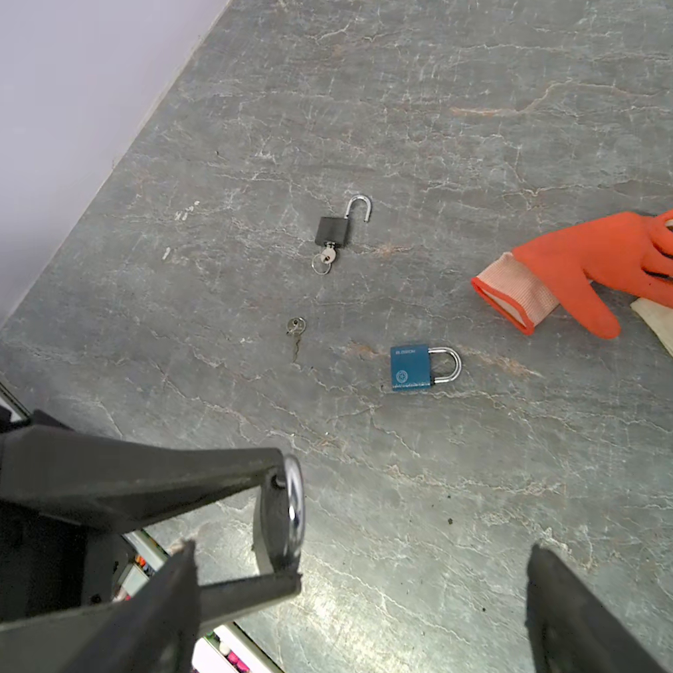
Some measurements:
Operator: Which direction, right or left, in the image should the key near <295, 329> be carried to place it onto the blue padlock near <422, 369>? Answer in JSON.
Robot: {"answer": "right"}
Operator: If the photo is rotated 180 degrees, on which side of the blue padlock near <422, 369> does the key near <295, 329> appear, right or left? Answer in JSON.
Robot: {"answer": "right"}
